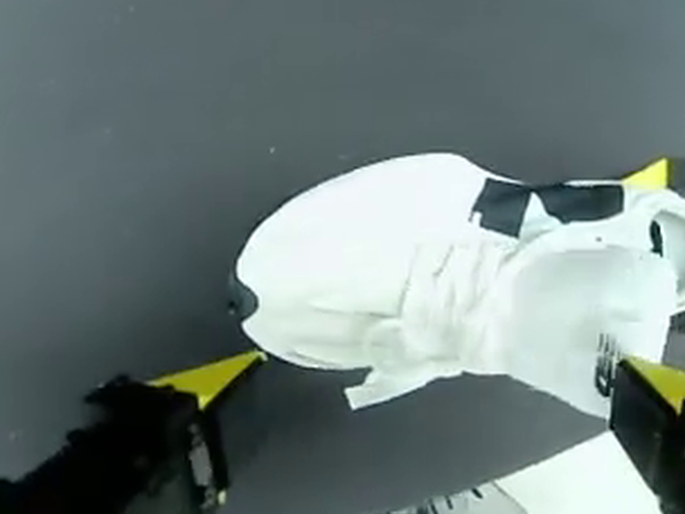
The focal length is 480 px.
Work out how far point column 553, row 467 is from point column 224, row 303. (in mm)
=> about 1427 millimeters
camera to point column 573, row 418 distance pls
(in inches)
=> about 13 inches
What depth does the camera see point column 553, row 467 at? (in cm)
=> about 131 centimeters
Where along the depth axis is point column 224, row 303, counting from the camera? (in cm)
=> about 26 centimeters
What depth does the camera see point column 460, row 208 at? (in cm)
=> about 22 centimeters
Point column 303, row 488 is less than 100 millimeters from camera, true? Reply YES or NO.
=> NO
